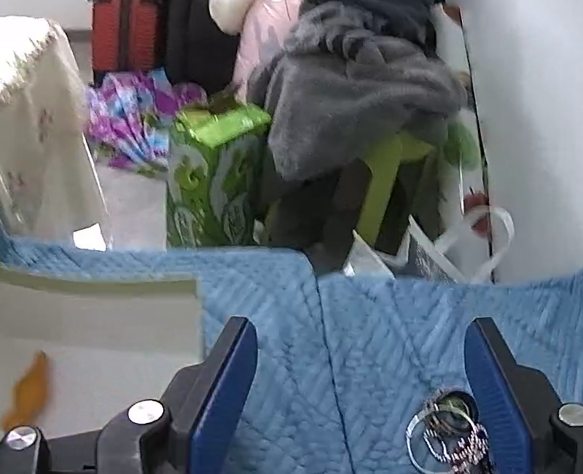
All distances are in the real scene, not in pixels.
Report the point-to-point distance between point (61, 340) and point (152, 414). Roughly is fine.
approximately 33 cm
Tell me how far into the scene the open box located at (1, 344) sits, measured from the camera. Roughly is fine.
approximately 35 cm
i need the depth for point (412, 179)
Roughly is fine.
approximately 88 cm
